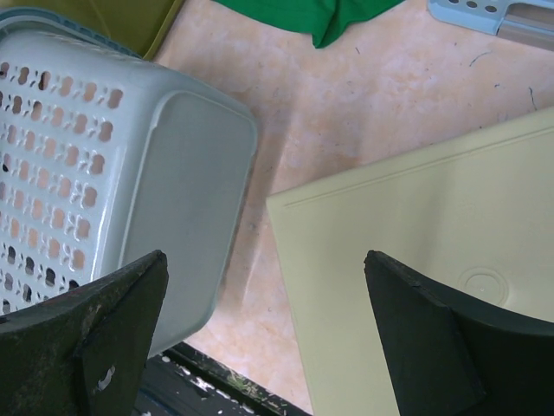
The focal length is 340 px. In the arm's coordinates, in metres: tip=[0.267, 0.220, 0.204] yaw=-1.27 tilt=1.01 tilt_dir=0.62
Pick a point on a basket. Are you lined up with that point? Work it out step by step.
Basket: at (125, 156)
Going straight down, the gripper lands at: (337, 247)
Offset right in the image ≈ -0.101 m
Offset up in the image ≈ 0.055 m
Image right, in the arm's axes = (cos(yaw), sin(yaw)) = (cos(-1.27), sin(-1.27)) = (0.296, -0.955)
Image up, in the arm's axes = (-sin(yaw), cos(yaw)) = (0.955, 0.296)
Move = offset right × image right + offset up × image up = -0.101 × (0.296, -0.955) + 0.055 × (0.955, 0.296) = (0.023, 0.113) m
Target = tip + move = (0.267, 0.220) + (0.023, 0.113) = (0.290, 0.333) m
Length of the move = √(0.023² + 0.113²) = 0.115 m
Lined up (within 0.02 m)? 0.115 ≥ 0.02, so no
